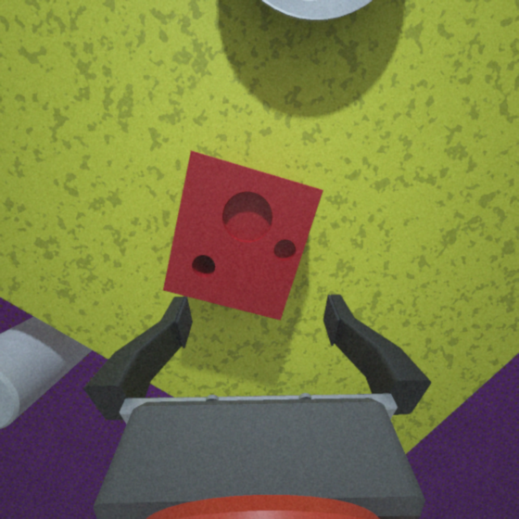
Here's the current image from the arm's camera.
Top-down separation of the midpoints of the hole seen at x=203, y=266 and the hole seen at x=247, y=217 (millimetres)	49
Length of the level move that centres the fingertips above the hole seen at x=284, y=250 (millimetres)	34
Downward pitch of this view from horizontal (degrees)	76
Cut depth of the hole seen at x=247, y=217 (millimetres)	8
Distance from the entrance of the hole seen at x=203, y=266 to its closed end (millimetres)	35
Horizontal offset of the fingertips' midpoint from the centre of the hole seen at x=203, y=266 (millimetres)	43
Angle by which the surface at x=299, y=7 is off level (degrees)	37
